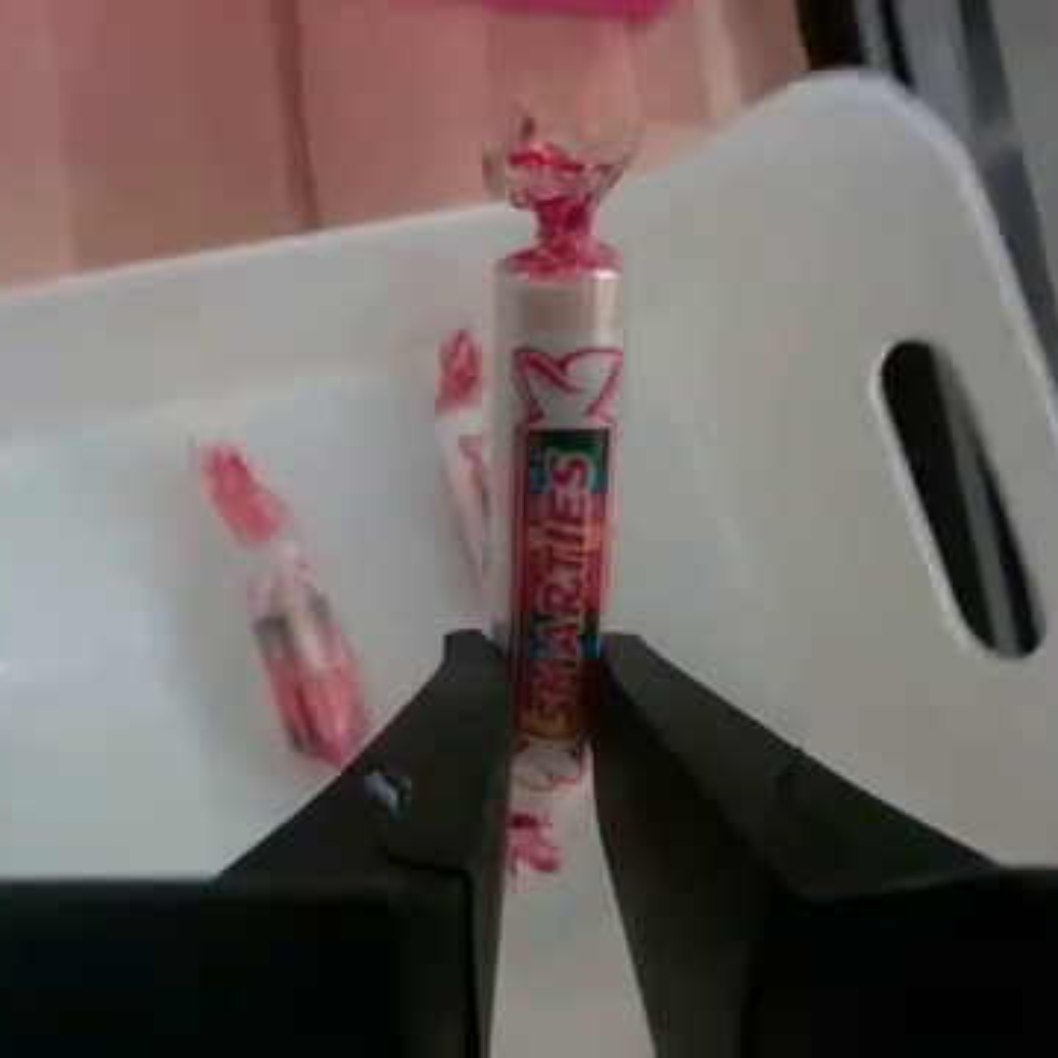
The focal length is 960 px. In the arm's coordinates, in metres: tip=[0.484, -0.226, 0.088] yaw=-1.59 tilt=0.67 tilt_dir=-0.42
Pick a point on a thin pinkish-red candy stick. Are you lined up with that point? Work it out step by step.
Thin pinkish-red candy stick: pixel (556, 442)
Going straight down, the gripper lands at: (569, 688)
Offset right in the image ≈ -0.009 m
Offset up in the image ≈ 0.022 m
Image right, in the arm's axes = (cos(yaw), sin(yaw)) = (cos(-1.59), sin(-1.59)) = (-0.019, -1.000)
Image up, in the arm's axes = (-sin(yaw), cos(yaw)) = (1.000, -0.019)
Move = offset right × image right + offset up × image up = -0.009 × (-0.019, -1.000) + 0.022 × (1.000, -0.019) = (0.022, 0.009) m
Goal = tip + move = (0.484, -0.226) + (0.022, 0.009) = (0.506, -0.217) m
Distance to move = √(0.022² + 0.009²) = 0.024 m
Lined up (within 0.02 m)? 0.024 ≥ 0.02, so no
